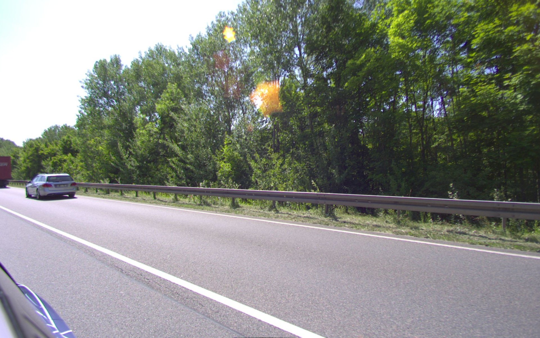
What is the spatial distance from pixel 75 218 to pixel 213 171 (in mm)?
7989

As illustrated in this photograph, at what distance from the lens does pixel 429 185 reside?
422 inches

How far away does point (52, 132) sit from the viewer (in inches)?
2638

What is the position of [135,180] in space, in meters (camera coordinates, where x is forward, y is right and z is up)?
(20.66, -9.58, -0.86)

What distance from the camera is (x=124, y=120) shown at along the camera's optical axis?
25.4 metres

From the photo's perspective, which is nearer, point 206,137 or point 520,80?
point 520,80

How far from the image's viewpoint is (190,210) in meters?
11.1

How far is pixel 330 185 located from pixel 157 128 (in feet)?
48.6

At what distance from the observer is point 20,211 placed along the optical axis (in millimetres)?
11825

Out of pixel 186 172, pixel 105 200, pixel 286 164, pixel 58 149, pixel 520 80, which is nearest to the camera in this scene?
pixel 520 80

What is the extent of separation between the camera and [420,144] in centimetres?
1486

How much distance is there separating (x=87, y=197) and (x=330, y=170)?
15.7m

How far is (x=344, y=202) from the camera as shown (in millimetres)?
7523

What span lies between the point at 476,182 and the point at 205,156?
13.7m

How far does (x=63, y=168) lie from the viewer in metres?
39.3

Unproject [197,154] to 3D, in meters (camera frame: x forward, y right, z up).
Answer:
(17.70, -4.30, 0.85)

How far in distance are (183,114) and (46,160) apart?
37.8 metres

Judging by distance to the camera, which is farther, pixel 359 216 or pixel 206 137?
pixel 206 137

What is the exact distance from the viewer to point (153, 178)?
797 inches

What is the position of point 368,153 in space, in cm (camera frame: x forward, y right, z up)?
(1215, 446, 62)

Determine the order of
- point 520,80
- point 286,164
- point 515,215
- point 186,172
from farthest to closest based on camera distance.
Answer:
point 186,172 → point 286,164 → point 520,80 → point 515,215

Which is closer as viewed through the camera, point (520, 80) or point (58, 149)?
point (520, 80)

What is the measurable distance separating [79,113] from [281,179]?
2554 centimetres
